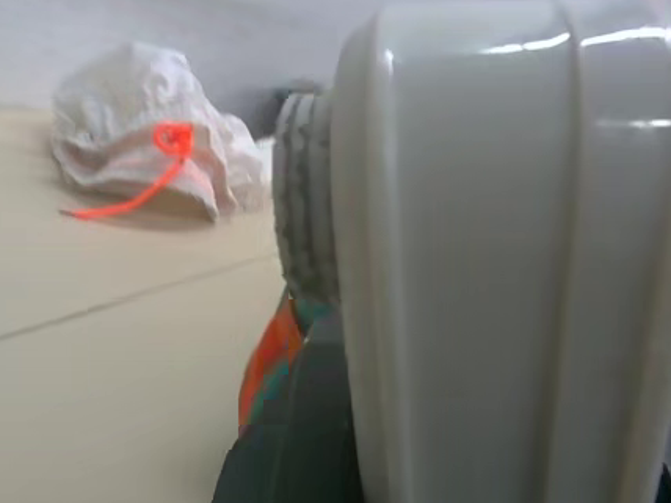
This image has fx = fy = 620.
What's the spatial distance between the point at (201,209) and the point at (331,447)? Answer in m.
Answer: 0.529 meters
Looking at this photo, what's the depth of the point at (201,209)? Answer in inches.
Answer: 22.7 inches
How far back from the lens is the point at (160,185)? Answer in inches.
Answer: 22.3 inches
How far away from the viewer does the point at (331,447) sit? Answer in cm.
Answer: 6.4 centimeters
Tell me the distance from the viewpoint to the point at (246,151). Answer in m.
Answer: 0.632 meters
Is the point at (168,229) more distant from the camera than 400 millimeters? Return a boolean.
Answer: true
